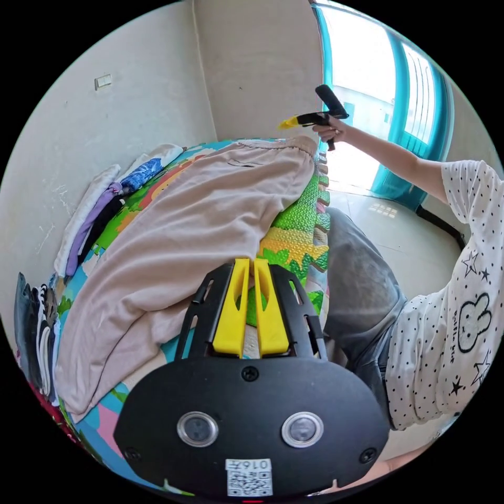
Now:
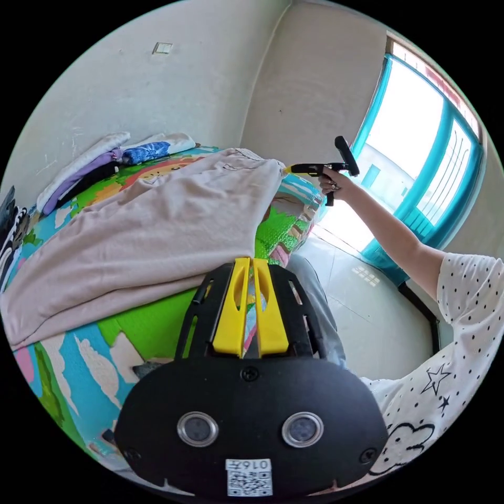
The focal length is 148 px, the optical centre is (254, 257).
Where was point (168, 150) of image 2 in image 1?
[162, 164]
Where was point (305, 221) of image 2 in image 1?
[324, 176]
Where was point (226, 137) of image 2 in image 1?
[201, 132]
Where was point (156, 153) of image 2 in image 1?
[152, 171]
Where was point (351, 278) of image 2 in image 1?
[371, 216]
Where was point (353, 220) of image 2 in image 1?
[352, 162]
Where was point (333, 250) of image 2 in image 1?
[344, 196]
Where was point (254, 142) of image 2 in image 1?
[228, 125]
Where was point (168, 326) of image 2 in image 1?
hidden
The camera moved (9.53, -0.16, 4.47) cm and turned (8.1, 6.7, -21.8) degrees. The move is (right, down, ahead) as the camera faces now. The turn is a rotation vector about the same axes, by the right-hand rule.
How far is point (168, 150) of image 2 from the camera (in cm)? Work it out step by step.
In image 1: (162, 164)
Lens distortion: too large to triangulate
Estimated depth ≈ 58.2 cm
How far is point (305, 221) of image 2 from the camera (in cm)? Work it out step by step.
In image 1: (324, 176)
Lens distortion: too large to triangulate
Estimated depth ≈ 39.1 cm
